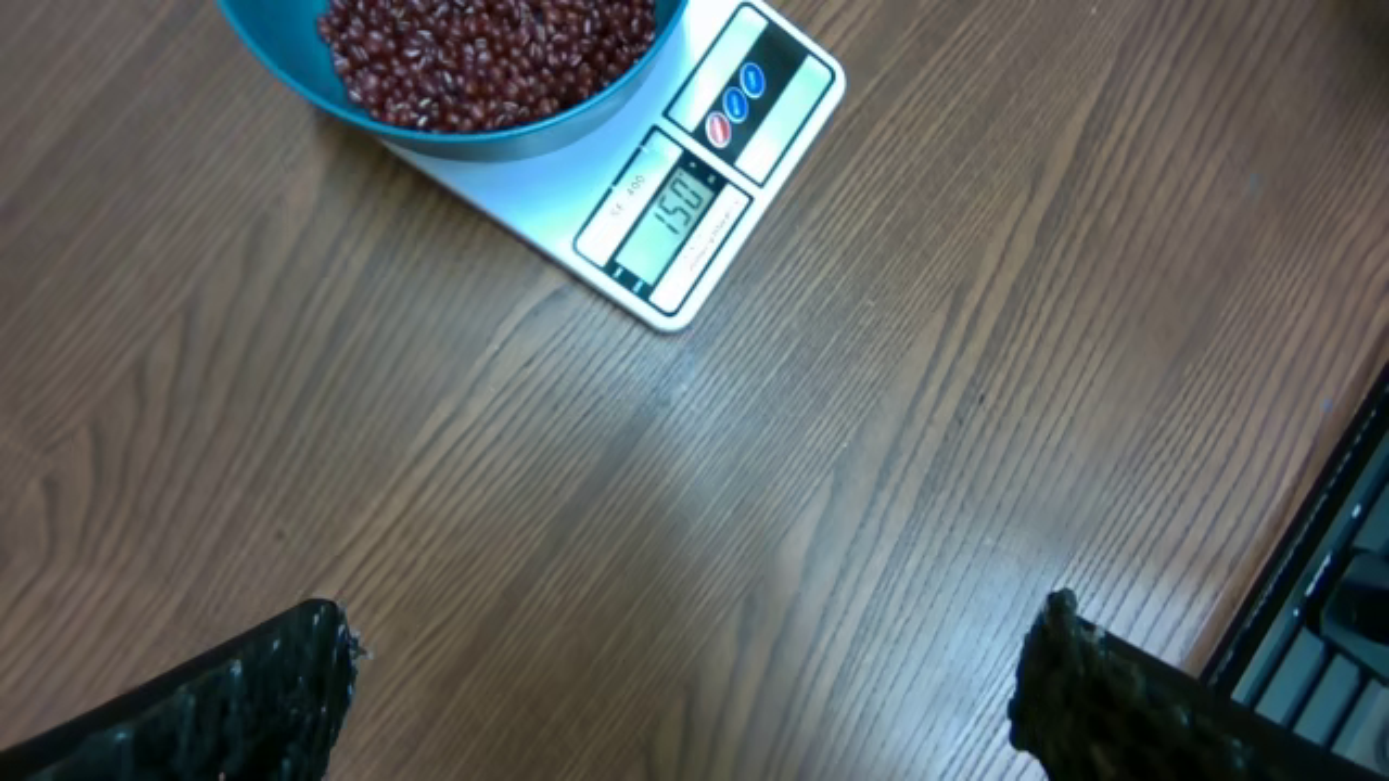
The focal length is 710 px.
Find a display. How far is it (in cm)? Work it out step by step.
Location: (682, 202)
Opposite edges: (633, 272), (697, 179)
Apparent size = √((697 − 633)² + (272 − 179)²) = 113 px
Actual size ≈ 5.1 cm
Distance = focal length × actual size ÷ apparent size = 710 × 5.1 ÷ 113 = 32.0 cm
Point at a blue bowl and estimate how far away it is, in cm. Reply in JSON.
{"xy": [287, 57], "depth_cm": 24.0}
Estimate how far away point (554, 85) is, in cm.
27.0
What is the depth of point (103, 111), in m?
0.315
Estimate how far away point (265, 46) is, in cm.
22.9
